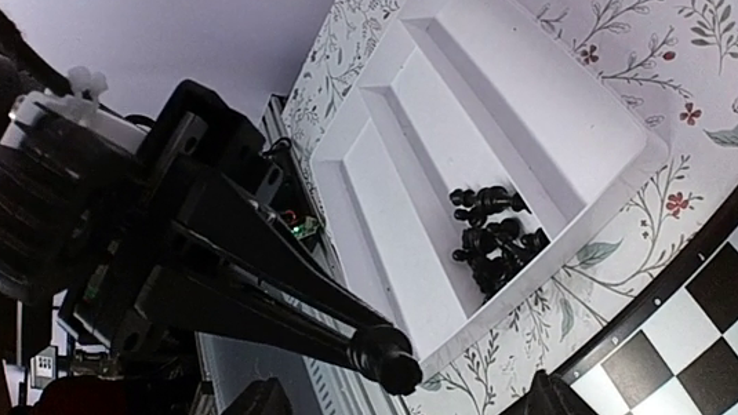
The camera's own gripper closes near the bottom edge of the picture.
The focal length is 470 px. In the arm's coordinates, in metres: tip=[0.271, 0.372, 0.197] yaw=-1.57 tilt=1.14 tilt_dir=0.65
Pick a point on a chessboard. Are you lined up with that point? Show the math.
Chessboard: pixel (713, 374)
Going straight down, the gripper lands at: (680, 340)
Gap right in the picture ≈ 0.016 m
Gap up in the picture ≈ -0.019 m
Picture right, in the arm's axes = (cos(yaw), sin(yaw)) = (cos(-1.57), sin(-1.57)) = (0.001, -1.000)
Picture up, in the arm's axes = (-sin(yaw), cos(yaw)) = (1.000, 0.001)
Move = gap right × picture right + gap up × picture up = 0.016 × (0.001, -1.000) + (-0.019) × (1.000, 0.001) = (-0.019, -0.016) m
Goal = tip + move = (0.271, 0.372) + (-0.019, -0.016) = (0.252, 0.356) m
Distance to move = √((-0.019)² + (-0.016)²) = 0.025 m
Lined up (within 0.02 m)? 0.025 ≥ 0.02, so no
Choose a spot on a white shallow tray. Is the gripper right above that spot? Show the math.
White shallow tray: pixel (468, 98)
Going straight down, the gripper lands at: (680, 340)
Gap right in the picture ≈ -0.135 m
Gap up in the picture ≈ 0.189 m
Picture right, in the arm's axes = (cos(yaw), sin(yaw)) = (cos(-1.57), sin(-1.57)) = (0.001, -1.000)
Picture up, in the arm's axes = (-sin(yaw), cos(yaw)) = (1.000, 0.001)
Move = gap right × picture right + gap up × picture up = -0.135 × (0.001, -1.000) + 0.189 × (1.000, 0.001) = (0.189, 0.135) m
Goal = tip + move = (0.271, 0.372) + (0.189, 0.135) = (0.460, 0.507) m
Distance to move = √(0.189² + 0.135²) = 0.232 m
Lined up (within 0.02 m)? 0.232 ≥ 0.02, so no
